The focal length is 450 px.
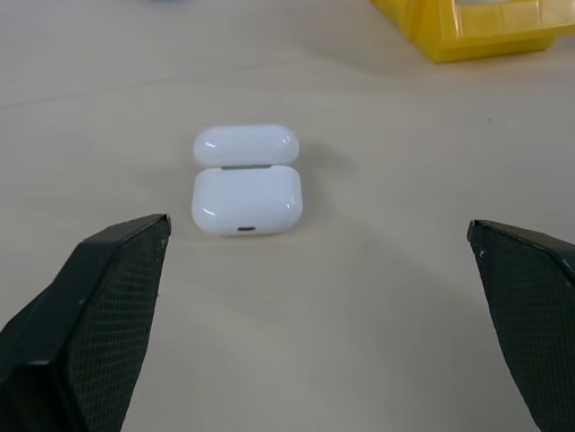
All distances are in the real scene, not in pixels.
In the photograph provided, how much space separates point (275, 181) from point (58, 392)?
0.500 feet

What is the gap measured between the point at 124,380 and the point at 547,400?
0.229ft

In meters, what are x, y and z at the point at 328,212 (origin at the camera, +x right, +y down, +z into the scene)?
(0.019, -0.002, 0.211)

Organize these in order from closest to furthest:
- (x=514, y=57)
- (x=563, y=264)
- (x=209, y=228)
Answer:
(x=563, y=264) < (x=209, y=228) < (x=514, y=57)

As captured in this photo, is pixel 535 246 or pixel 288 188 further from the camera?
pixel 288 188

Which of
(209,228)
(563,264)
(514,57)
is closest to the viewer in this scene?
(563,264)

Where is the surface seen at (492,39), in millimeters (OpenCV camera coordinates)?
(140, -121, 297)

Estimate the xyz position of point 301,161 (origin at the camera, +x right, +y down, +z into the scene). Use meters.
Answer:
(0.007, -0.029, 0.239)

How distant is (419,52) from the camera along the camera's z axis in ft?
1.076

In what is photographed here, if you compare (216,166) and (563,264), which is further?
(216,166)

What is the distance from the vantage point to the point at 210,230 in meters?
0.198

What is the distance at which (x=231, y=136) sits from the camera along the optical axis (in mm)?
215

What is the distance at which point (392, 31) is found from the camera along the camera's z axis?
355 millimetres

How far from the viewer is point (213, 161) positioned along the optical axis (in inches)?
8.44

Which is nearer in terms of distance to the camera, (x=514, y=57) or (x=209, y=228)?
(x=209, y=228)

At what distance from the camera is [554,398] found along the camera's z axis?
7.1cm

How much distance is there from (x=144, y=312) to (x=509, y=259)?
0.071 meters

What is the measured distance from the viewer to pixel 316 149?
0.246 metres

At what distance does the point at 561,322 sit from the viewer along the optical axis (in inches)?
2.72

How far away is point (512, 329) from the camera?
0.273 ft

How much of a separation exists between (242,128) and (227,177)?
0.092ft

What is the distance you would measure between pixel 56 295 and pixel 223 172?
14.8cm

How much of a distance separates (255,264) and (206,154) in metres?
0.062
